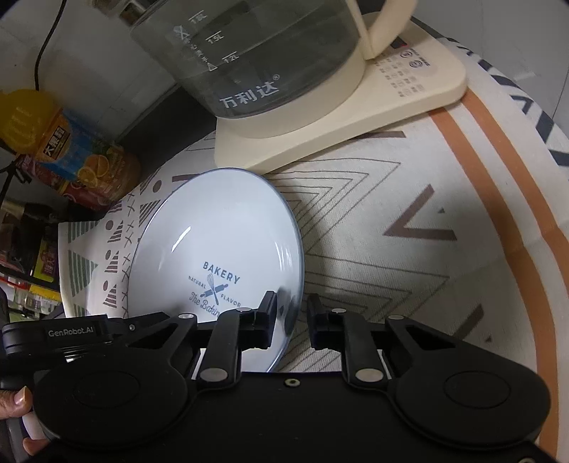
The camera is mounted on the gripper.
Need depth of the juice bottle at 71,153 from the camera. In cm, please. Maybe 23.4 centimeters.
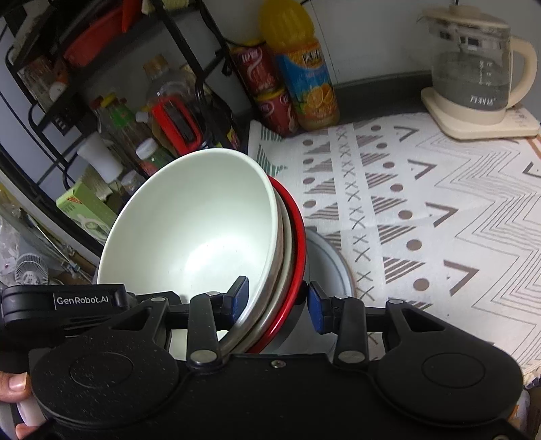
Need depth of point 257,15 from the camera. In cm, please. Maybe 32.9 centimeters.
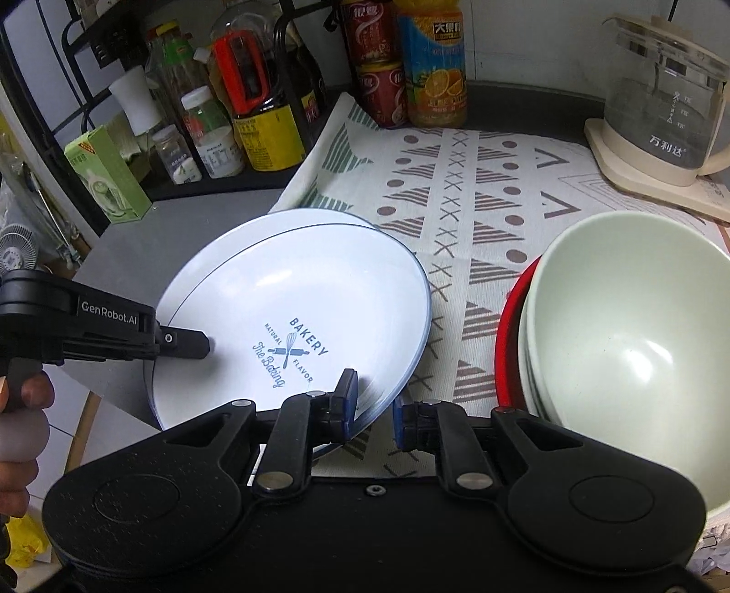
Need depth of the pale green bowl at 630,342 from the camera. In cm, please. Maybe 16.4 centimeters.
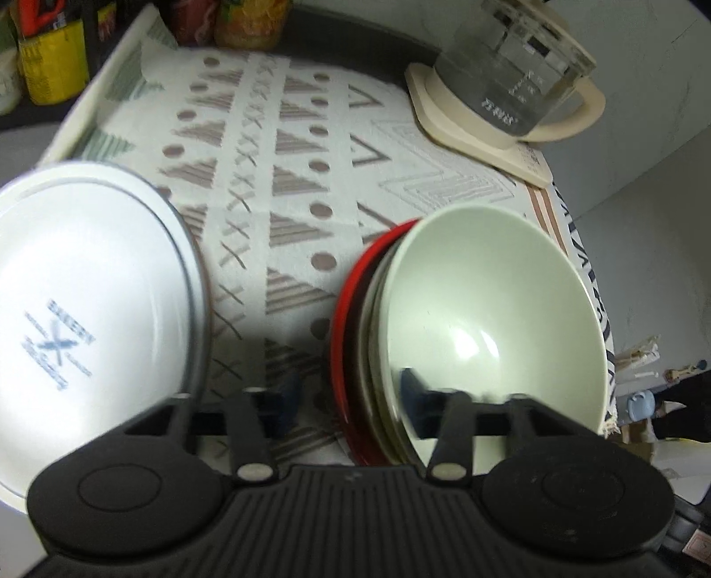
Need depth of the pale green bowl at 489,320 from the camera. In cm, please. Maybe 20.1 centimeters.
